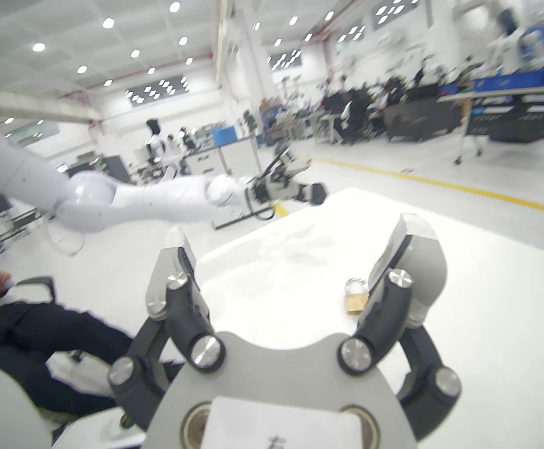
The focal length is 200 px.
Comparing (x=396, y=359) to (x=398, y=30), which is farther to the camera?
(x=398, y=30)

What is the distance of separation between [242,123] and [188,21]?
2.651 meters

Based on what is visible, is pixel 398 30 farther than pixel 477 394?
Yes

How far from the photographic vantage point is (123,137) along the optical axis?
208.74 inches

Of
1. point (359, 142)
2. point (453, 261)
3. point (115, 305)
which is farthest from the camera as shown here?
point (359, 142)

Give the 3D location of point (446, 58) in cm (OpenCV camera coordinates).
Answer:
(404.8, -369.9, 438.6)

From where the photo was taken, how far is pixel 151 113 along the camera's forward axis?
5344mm

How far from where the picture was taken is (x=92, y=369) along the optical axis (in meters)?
1.234

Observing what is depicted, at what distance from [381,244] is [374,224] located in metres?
0.087

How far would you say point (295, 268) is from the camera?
47.5 cm

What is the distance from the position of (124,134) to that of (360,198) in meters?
6.745

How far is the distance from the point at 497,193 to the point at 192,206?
91.33 inches

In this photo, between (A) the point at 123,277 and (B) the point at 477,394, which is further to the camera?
(A) the point at 123,277

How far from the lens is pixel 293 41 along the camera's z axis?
578.4 cm

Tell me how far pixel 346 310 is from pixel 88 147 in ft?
23.724

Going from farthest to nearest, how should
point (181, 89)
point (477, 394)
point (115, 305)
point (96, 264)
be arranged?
point (181, 89) → point (96, 264) → point (115, 305) → point (477, 394)

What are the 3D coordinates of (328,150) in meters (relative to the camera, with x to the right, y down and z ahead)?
(1.275, -1.521, 4.793)

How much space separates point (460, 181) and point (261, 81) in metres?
4.988

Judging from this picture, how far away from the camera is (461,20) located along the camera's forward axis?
407.6 cm

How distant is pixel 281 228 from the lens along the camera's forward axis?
0.659 m

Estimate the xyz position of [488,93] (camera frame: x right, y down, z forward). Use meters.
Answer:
(1.983, -1.127, 1.706)

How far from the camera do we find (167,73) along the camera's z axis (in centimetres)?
531.9

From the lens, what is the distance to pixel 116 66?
4.651 m
